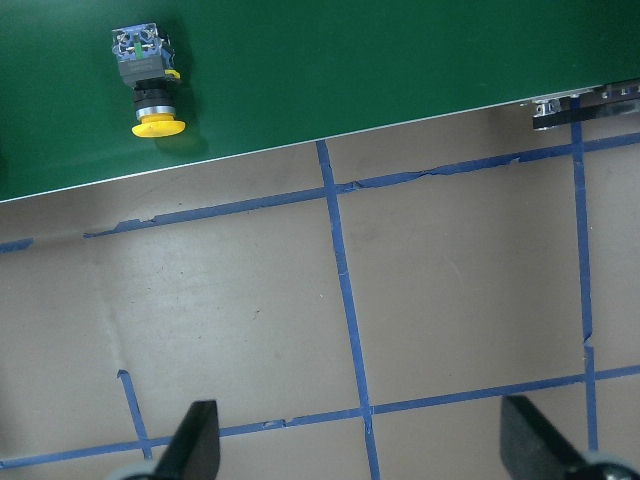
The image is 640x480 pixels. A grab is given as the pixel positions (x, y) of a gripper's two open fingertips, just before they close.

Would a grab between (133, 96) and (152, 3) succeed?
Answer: No

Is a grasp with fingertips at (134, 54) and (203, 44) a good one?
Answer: No

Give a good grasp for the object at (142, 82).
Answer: [[112, 67], [180, 55]]

